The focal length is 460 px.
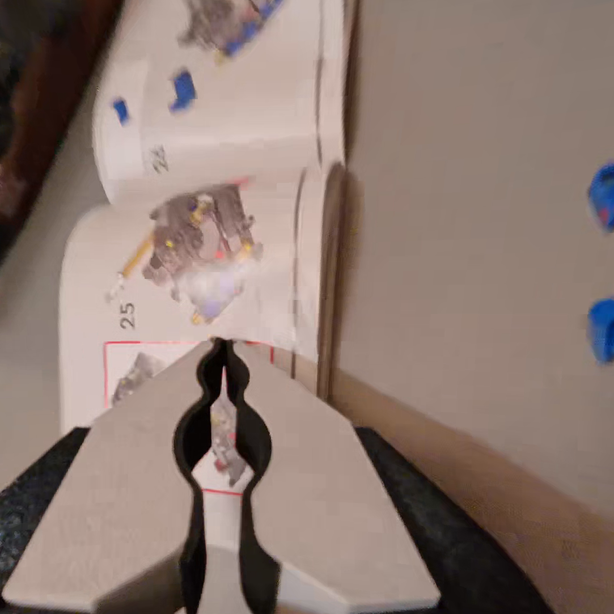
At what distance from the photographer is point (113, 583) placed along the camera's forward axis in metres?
0.056

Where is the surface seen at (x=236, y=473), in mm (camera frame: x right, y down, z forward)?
(-23, 56, 143)

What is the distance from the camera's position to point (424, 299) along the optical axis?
15.4cm

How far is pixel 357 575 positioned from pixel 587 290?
0.111 meters

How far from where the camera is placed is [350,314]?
15.9 centimetres

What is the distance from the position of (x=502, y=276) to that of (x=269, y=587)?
0.116 meters

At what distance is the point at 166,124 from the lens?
0.189m

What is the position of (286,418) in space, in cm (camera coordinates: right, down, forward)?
(-0.5, 2.5, 9.8)

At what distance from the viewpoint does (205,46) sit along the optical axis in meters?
0.202

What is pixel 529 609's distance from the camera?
6.3 centimetres

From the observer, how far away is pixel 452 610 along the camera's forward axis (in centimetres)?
6.1

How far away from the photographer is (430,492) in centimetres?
8.3

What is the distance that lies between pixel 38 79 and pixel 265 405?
20.0 centimetres

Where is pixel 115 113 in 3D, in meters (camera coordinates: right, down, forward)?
(-0.082, -0.080, 0.199)

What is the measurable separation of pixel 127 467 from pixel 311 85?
0.143 metres

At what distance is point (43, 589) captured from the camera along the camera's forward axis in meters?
0.054
